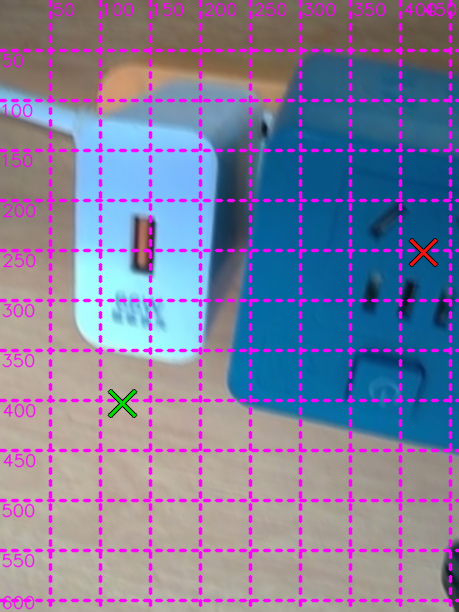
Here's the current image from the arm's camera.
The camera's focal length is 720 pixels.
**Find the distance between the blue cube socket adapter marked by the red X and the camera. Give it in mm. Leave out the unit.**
120

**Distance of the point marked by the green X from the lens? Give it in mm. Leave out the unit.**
264

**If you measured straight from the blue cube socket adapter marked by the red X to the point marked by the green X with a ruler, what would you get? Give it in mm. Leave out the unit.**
166

